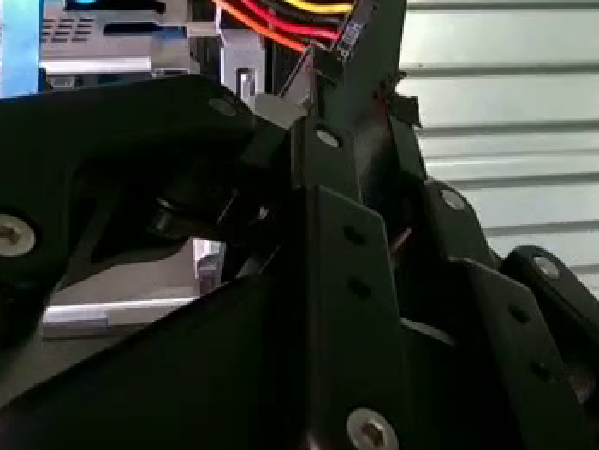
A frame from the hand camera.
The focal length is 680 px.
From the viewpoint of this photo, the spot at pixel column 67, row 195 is 8.1 centimeters away.
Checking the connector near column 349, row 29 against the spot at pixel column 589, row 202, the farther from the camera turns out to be the spot at pixel column 589, row 202.
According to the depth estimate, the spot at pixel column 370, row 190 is 13.4 centimeters from the camera.
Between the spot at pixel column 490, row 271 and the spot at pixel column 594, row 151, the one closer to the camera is the spot at pixel column 490, row 271.
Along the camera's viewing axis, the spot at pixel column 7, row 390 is 6.9 centimeters out.
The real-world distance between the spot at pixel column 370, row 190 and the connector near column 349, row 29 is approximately 4.8 centimeters.
